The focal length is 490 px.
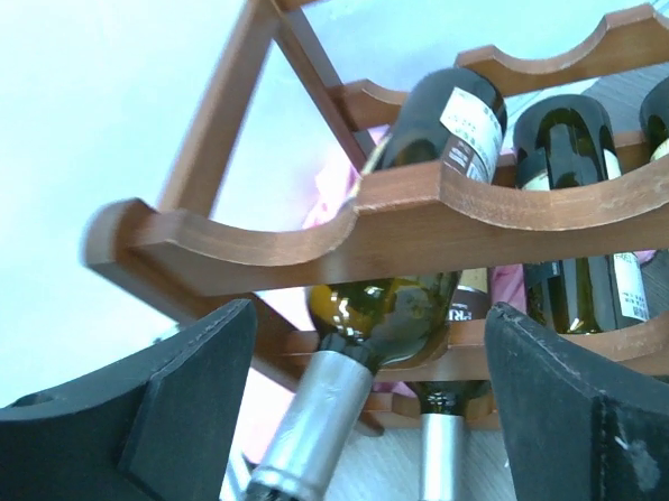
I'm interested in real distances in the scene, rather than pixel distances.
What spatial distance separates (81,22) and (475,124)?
0.270m

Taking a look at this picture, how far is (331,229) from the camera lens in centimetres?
16.1

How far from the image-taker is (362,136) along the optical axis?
15.66 inches

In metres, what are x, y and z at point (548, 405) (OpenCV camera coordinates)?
(0.043, 0.031, 0.093)

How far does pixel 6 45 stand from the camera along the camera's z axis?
1.080 feet

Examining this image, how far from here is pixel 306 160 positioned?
0.481 meters

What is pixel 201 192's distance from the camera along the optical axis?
0.228 meters

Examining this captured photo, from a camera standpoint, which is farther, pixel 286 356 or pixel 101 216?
pixel 286 356

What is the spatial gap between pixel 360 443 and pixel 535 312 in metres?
0.172

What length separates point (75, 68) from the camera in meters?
0.353

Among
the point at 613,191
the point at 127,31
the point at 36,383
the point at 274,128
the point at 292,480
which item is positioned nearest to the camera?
the point at 613,191

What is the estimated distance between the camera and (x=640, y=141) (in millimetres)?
348

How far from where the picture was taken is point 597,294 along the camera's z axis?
28.3 cm

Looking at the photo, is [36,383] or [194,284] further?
[36,383]

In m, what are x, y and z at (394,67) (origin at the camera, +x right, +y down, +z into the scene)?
(0.056, -0.170, 0.448)

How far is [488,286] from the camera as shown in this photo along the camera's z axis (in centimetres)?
34.3

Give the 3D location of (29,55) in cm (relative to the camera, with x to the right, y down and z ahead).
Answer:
(-20.1, -12.9, 33.8)

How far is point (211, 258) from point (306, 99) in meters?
0.298

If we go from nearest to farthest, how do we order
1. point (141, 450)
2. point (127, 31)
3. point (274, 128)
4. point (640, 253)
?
point (141, 450)
point (640, 253)
point (127, 31)
point (274, 128)

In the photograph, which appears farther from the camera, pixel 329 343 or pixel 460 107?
pixel 460 107

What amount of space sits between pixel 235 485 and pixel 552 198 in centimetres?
37.1

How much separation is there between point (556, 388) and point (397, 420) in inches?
11.14

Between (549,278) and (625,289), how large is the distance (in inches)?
1.74
